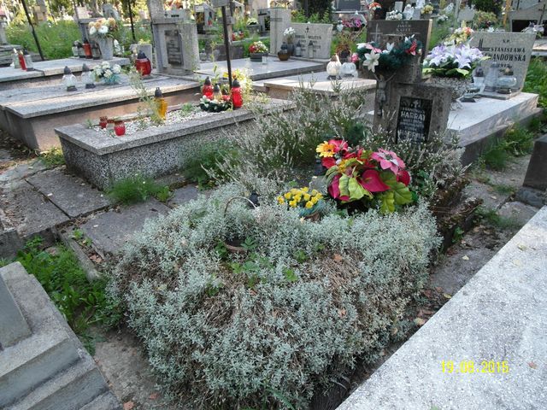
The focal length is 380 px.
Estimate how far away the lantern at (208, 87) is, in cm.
424.6
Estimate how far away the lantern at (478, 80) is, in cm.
405.5
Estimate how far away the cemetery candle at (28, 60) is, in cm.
590.0
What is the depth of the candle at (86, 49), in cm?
612.1
